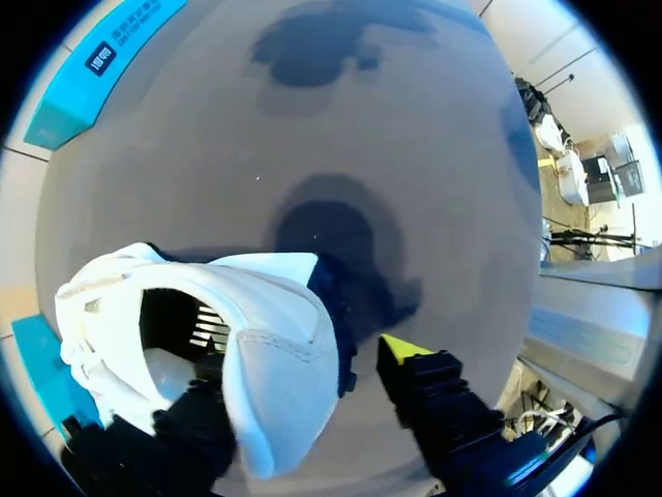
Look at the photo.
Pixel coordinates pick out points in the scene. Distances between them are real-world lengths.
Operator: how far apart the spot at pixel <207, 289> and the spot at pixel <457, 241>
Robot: 17.6 centimeters
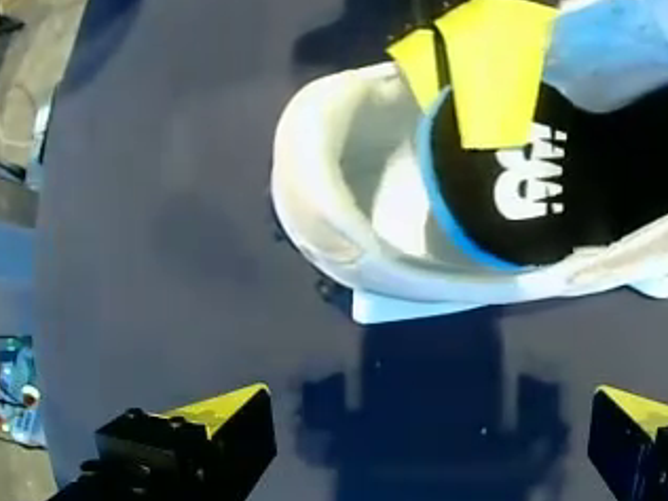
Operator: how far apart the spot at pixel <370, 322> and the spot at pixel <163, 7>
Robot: 26.8 centimeters
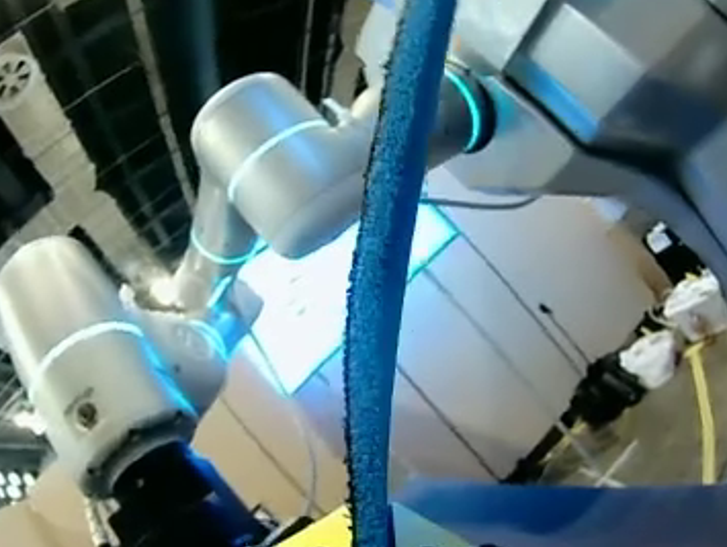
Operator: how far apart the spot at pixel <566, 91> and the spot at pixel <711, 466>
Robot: 143.4 centimeters
